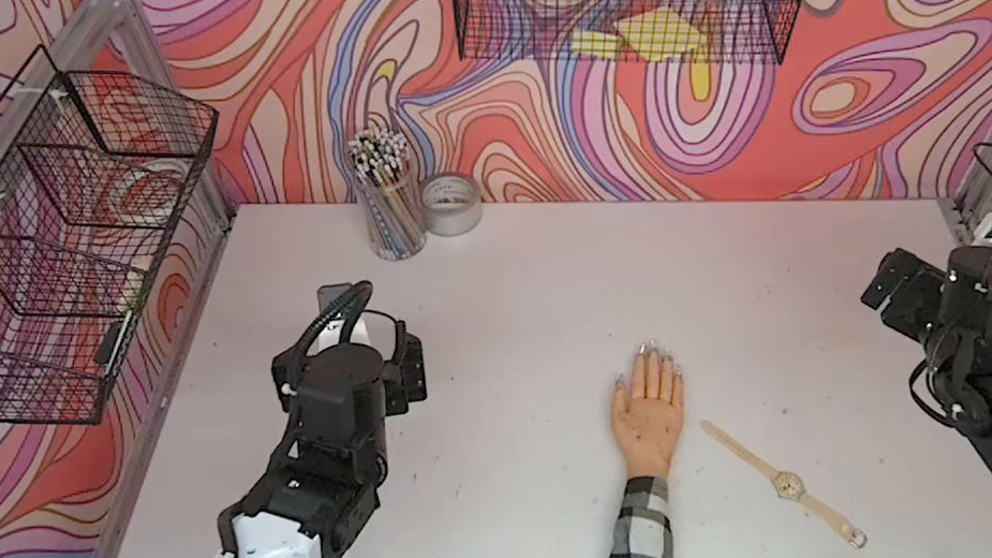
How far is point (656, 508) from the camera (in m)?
0.869
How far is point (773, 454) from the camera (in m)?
0.958
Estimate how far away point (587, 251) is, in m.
1.247
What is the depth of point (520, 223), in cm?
122.0
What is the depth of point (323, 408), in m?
0.605
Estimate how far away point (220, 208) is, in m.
1.234
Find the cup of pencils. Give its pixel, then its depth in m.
(387, 176), 1.041 m
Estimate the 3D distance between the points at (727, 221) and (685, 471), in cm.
43.3
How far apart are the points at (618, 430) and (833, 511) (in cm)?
26.6
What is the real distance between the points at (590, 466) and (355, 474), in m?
0.397
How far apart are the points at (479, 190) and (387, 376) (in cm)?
64.9
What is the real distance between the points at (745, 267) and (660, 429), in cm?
33.9
